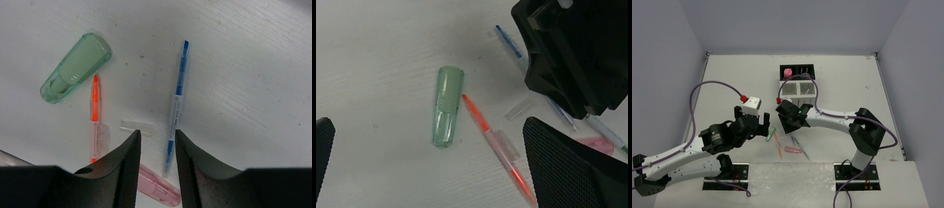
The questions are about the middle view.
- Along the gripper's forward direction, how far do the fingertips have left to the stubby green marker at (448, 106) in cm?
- 12.5 cm.
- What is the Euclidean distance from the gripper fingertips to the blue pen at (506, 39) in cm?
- 23.5 cm.
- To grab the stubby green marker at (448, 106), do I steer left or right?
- Right.
